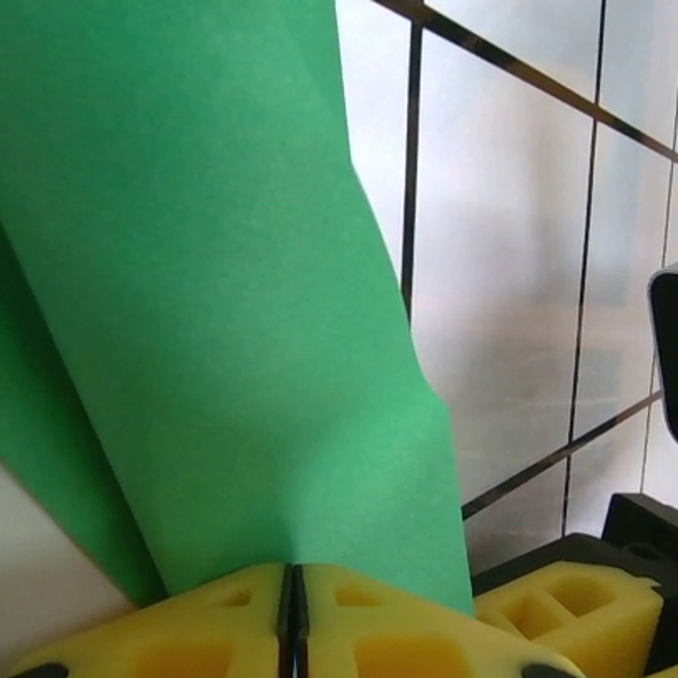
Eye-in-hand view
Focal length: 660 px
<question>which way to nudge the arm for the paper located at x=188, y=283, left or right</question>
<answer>From what I can see, left.</answer>
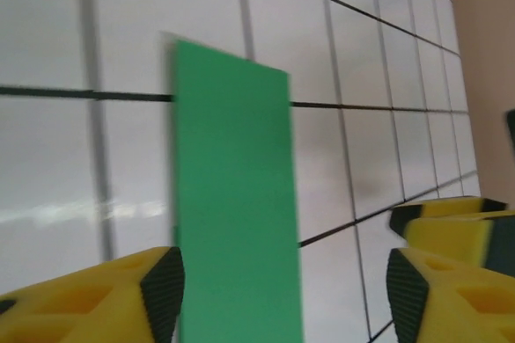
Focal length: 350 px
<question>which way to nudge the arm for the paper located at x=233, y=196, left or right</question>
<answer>From what I can see, left.</answer>
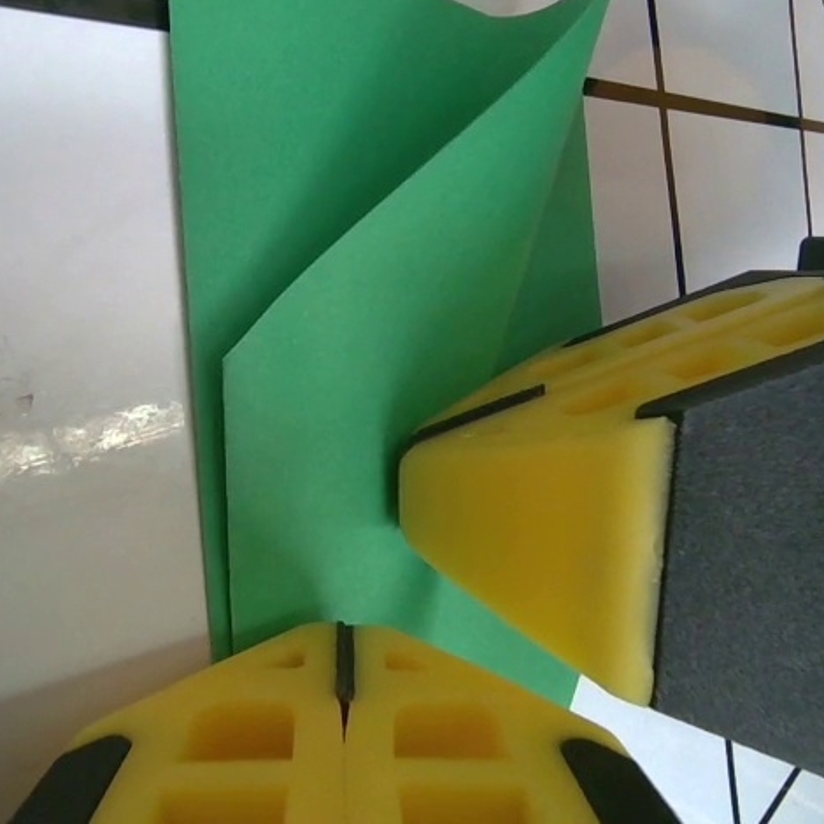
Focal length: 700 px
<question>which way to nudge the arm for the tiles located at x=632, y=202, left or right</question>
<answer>From what I can see, right.</answer>
